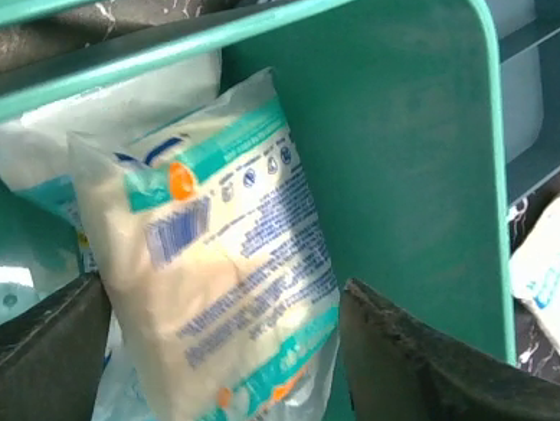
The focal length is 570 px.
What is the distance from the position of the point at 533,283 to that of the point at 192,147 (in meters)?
0.298

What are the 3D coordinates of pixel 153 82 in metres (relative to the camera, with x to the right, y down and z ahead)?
(-0.039, -0.039, 0.172)

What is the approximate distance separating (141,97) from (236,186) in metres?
0.048

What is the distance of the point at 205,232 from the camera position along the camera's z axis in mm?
141

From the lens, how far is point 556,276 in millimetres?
379

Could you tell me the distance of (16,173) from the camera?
16.1cm

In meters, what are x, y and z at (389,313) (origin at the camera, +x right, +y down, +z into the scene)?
(0.022, 0.021, 0.117)

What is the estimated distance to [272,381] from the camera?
15.7 centimetres

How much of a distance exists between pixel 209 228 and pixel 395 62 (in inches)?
2.45

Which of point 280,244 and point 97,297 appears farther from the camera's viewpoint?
point 280,244

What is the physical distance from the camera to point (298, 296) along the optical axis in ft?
0.537

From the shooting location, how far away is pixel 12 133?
154 millimetres

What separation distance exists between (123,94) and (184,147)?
0.041m

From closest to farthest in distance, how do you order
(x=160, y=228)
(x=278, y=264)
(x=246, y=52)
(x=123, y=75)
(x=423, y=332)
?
1. (x=123, y=75)
2. (x=423, y=332)
3. (x=160, y=228)
4. (x=278, y=264)
5. (x=246, y=52)

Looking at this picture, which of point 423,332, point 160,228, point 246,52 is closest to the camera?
point 423,332

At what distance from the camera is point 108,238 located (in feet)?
0.411

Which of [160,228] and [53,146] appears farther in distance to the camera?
[53,146]

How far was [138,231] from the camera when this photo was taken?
0.127 metres

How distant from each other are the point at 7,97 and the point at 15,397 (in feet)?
0.150

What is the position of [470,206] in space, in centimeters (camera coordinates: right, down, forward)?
(4.8, -0.1, 14.8)

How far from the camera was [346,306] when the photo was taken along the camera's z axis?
0.470 feet

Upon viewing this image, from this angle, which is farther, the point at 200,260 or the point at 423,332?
the point at 200,260
